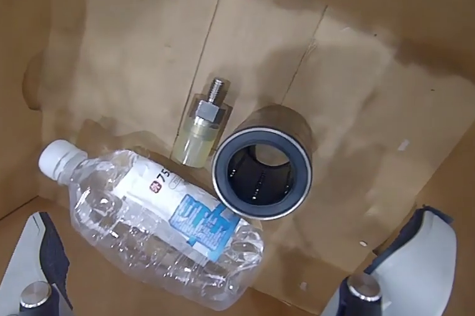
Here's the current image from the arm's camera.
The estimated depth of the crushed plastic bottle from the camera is 0.223 m.
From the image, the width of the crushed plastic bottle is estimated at 0.085 m.
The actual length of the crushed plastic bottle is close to 0.185 m.
